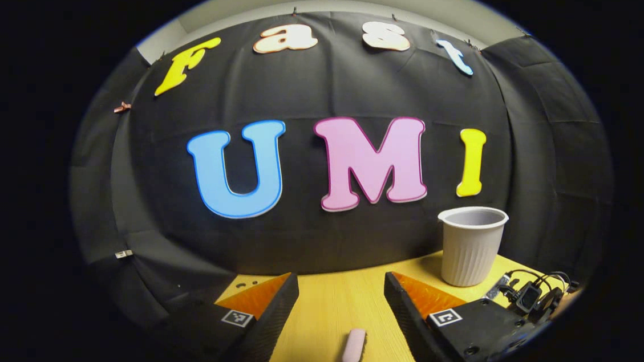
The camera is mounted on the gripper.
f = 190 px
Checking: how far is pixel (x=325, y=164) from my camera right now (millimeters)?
347
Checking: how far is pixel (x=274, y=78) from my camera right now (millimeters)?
312
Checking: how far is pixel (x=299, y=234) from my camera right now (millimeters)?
377
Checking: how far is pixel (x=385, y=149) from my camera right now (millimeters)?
348
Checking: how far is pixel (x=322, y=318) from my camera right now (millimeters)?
249
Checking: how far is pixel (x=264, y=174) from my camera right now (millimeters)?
341
